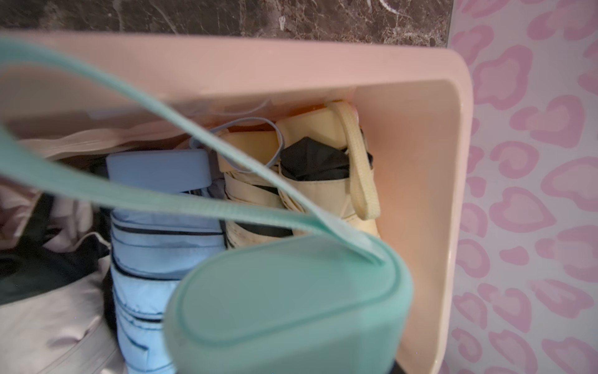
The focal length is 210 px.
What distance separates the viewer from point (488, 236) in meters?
0.40

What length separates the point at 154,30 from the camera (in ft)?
0.50

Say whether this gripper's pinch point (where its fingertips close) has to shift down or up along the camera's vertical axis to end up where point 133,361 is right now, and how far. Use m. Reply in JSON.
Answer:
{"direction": "down", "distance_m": 0.038}

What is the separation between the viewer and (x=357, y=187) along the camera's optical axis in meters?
0.10

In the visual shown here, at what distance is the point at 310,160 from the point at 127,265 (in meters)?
0.11

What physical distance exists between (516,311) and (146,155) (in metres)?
0.60

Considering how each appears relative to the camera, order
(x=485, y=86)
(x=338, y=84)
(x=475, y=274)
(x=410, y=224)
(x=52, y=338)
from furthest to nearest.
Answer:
(x=475, y=274), (x=485, y=86), (x=410, y=224), (x=52, y=338), (x=338, y=84)

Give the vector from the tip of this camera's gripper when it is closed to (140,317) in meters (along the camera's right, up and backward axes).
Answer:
(-0.079, -0.013, -0.013)

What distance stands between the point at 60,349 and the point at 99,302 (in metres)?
0.02

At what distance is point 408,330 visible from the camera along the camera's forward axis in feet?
0.56

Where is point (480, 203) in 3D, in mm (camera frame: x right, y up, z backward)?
(366, -32, -407)

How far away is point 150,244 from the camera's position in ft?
0.35

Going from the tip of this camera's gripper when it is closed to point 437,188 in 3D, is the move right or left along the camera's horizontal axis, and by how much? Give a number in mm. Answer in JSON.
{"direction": "right", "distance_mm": 88}

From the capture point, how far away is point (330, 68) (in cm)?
6.2

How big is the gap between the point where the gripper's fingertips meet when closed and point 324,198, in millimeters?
52

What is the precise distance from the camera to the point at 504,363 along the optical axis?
0.41m

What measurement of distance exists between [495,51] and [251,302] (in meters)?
0.53

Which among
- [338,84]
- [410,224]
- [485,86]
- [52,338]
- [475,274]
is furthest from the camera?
[475,274]

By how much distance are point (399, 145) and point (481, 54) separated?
1.351ft

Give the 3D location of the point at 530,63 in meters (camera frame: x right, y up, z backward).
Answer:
(0.376, 0.182, -0.330)

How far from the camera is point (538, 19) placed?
317 millimetres

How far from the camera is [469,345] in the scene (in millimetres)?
453

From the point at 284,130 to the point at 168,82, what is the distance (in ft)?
0.28

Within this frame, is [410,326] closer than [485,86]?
Yes

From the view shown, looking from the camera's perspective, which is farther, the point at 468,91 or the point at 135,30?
the point at 135,30

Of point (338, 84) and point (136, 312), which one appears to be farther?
point (136, 312)

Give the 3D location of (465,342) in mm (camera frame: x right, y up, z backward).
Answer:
(381, -322, -460)
